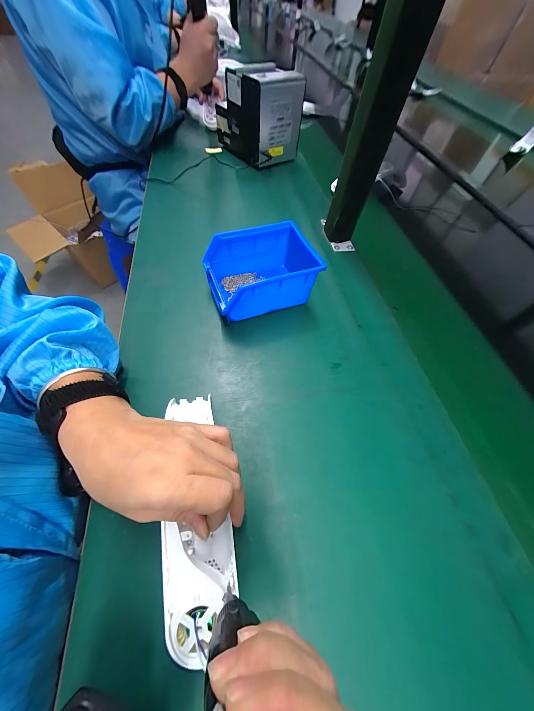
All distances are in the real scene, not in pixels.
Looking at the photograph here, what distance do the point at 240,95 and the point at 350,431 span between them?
27.00 inches

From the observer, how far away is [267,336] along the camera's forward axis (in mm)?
327

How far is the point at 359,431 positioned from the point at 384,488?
5.9 cm

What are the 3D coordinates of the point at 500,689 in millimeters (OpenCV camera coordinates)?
(162, 232, 163)

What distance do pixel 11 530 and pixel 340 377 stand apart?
1.017 ft

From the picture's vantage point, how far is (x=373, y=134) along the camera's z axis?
0.306 meters

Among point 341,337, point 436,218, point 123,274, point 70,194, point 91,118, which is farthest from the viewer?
point 70,194

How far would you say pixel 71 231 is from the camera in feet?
3.888

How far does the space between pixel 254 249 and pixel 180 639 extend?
1.326 feet

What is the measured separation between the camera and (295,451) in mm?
255

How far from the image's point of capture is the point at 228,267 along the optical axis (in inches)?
14.02

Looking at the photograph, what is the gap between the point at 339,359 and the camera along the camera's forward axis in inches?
12.36

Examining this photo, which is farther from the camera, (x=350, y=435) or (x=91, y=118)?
(x=91, y=118)

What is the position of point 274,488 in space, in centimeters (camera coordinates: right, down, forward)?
(0.7, 13.3, 23.4)

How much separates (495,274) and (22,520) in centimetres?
121.1

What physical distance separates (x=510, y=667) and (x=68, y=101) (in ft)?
3.521

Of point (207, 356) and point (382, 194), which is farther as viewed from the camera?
point (382, 194)

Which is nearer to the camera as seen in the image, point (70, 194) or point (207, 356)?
point (207, 356)

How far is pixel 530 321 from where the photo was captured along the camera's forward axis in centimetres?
84.4

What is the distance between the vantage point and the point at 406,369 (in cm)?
31.1

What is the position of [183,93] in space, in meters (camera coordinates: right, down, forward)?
(-0.198, -0.621, 0.554)

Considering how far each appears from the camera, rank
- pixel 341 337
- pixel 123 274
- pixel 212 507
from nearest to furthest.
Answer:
pixel 212 507, pixel 341 337, pixel 123 274

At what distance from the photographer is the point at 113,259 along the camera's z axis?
0.933 metres
